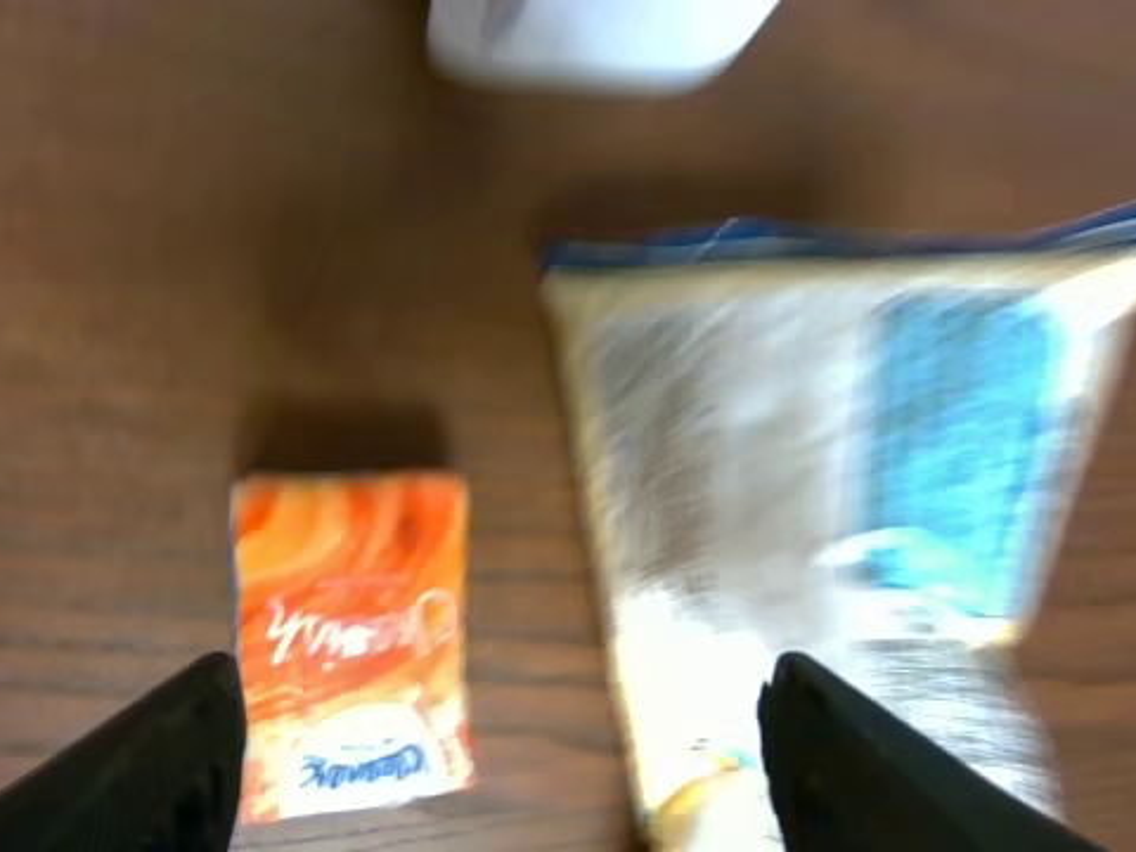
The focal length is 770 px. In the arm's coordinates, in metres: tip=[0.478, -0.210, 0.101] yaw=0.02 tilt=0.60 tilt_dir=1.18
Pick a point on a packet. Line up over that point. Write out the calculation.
Packet: at (346, 540)
Spot straight below the gripper: (404, 613)
Error right in the picture ≈ -0.013 m
Error up in the picture ≈ 0.015 m
Picture right, in the arm's axes = (cos(yaw), sin(yaw)) = (cos(0.02), sin(0.02)) = (1.000, 0.020)
Picture up, in the arm's axes = (-sin(yaw), cos(yaw)) = (-0.020, 1.000)
Move = error right × picture right + error up × picture up = -0.013 × (1.000, 0.020) + 0.015 × (-0.020, 1.000) = (-0.013, 0.015) m
Goal = tip + move = (0.478, -0.210) + (-0.013, 0.015) = (0.465, -0.195) m
Distance to move = √((-0.013)² + 0.015²) = 0.01985 m
Lined up already (within 0.02 m)? 0.01985 < 0.02, so yes
